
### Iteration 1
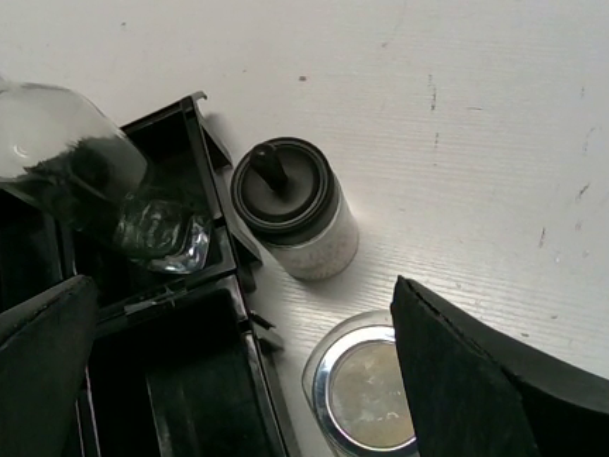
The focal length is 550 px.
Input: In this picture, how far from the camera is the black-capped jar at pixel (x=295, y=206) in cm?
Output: 31.7 cm.

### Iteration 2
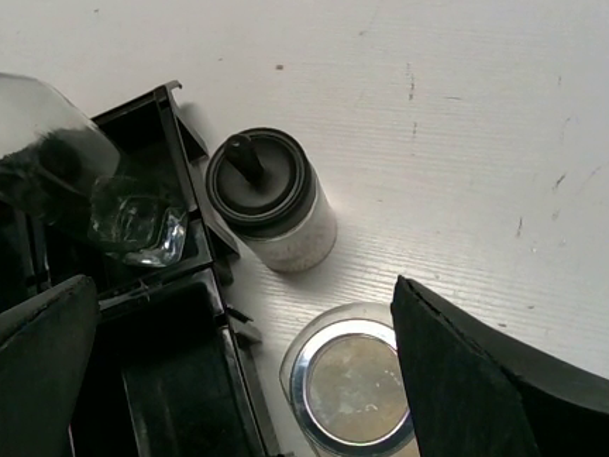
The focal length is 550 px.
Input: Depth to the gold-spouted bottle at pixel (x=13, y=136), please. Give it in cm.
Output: 25.2 cm.

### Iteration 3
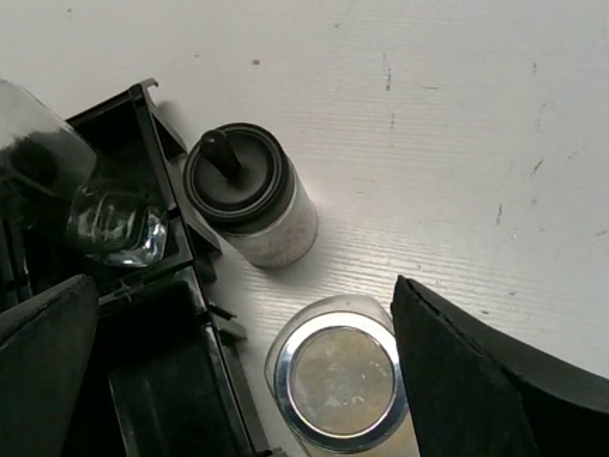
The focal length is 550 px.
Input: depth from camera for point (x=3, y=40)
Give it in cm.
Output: 52.4 cm.
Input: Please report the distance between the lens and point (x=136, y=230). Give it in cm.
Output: 32.7 cm.
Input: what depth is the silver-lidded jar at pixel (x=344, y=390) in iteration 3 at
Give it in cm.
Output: 27.2 cm.
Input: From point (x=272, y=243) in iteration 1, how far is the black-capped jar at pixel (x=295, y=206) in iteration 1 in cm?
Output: 3.0 cm.
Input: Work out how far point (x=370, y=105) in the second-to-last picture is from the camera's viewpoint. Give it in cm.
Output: 44.0 cm.
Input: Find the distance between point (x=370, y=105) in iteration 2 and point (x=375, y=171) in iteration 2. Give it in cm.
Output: 5.7 cm.
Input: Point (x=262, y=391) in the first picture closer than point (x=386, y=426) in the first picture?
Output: No.
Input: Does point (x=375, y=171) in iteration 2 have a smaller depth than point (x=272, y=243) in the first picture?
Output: No.
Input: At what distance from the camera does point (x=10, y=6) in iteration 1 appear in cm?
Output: 59.3 cm.
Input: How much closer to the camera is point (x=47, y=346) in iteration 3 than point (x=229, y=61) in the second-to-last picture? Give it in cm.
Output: 36.5 cm.
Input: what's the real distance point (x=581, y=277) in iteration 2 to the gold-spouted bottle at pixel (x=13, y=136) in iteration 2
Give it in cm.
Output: 34.8 cm.
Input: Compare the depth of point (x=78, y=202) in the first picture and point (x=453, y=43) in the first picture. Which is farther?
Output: Point (x=453, y=43) in the first picture.
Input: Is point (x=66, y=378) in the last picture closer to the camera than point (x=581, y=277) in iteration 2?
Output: Yes.
